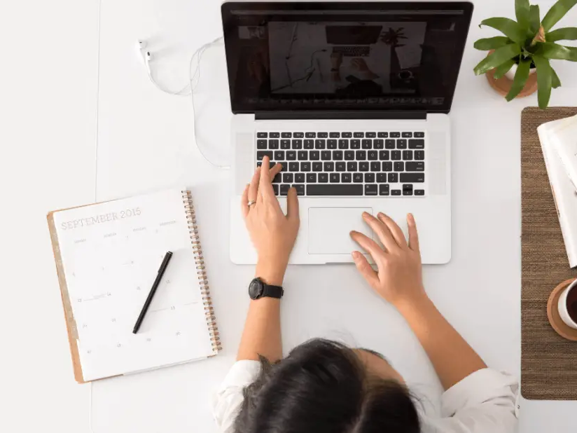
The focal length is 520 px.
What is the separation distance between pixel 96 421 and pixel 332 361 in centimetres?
44

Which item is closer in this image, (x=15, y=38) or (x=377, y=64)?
(x=377, y=64)

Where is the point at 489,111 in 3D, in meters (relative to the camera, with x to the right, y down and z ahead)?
(0.35, -0.18, 0.91)

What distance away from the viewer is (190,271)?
34.7 inches

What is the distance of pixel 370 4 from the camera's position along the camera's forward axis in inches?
27.1

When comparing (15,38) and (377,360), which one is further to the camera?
(15,38)

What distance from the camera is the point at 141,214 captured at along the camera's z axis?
2.93 ft

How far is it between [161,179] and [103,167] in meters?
0.11

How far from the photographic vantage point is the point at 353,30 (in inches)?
29.2

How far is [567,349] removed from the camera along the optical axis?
0.84 meters

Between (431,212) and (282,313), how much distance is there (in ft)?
0.99

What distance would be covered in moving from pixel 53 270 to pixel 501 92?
836 mm

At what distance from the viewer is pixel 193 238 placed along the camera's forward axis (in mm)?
887

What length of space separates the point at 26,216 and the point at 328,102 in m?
0.57

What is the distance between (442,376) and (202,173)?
525mm

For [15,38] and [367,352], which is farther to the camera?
[15,38]

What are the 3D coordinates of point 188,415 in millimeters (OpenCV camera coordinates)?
(-166, 329, 861)

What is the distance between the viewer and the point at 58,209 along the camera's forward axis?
911 mm

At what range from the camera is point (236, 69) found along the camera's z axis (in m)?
0.81

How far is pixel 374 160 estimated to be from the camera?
2.87 feet

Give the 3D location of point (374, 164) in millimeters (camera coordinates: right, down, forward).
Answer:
(145, -88, 876)
